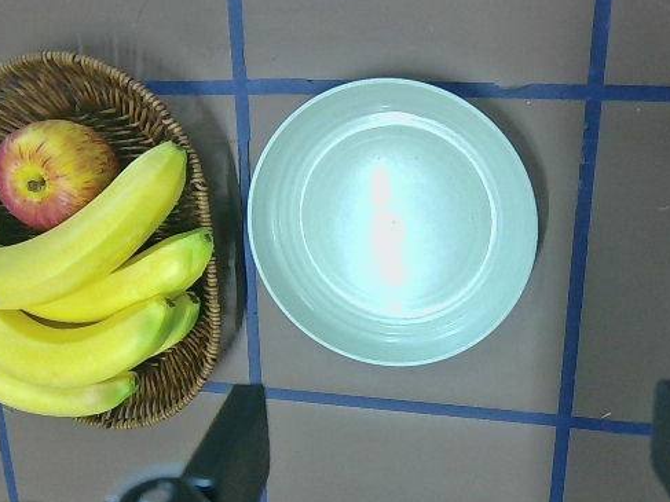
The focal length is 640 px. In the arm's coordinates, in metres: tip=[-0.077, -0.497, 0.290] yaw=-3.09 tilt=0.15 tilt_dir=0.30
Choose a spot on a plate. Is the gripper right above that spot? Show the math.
Plate: at (394, 227)
Going straight down, the gripper lands at: (499, 198)
Error right in the picture ≈ -0.073 m
Error up in the picture ≈ -0.023 m
Picture right, in the arm's axes = (cos(yaw), sin(yaw)) = (cos(-3.09), sin(-3.09)) = (-0.999, -0.052)
Picture up, in the arm's axes = (-sin(yaw), cos(yaw)) = (0.052, -0.999)
Move = error right × picture right + error up × picture up = -0.073 × (-0.999, -0.052) + (-0.023) × (0.052, -0.999) = (0.072, 0.027) m
Target = tip + move = (-0.077, -0.497) + (0.072, 0.027) = (-0.005, -0.470) m
Length of the move = √(0.072² + 0.027²) = 0.077 m
Lined up (within 0.02 m)? 0.077 ≥ 0.02, so no
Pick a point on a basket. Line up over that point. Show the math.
Basket: at (46, 84)
Going straight down, the gripper lands at: (499, 198)
Error right in the picture ≈ -0.311 m
Error up in the picture ≈ 0.079 m
Picture right, in the arm's axes = (cos(yaw), sin(yaw)) = (cos(-3.09), sin(-3.09)) = (-0.999, -0.052)
Picture up, in the arm's axes = (-sin(yaw), cos(yaw)) = (0.052, -0.999)
Move = error right × picture right + error up × picture up = -0.311 × (-0.999, -0.052) + 0.079 × (0.052, -0.999) = (0.315, -0.063) m
Target = tip + move = (-0.077, -0.497) + (0.315, -0.063) = (0.238, -0.560) m
Length of the move = √(0.315² + (-0.063)²) = 0.321 m
Lined up already (within 0.02 m)? 0.321 ≥ 0.02, so no
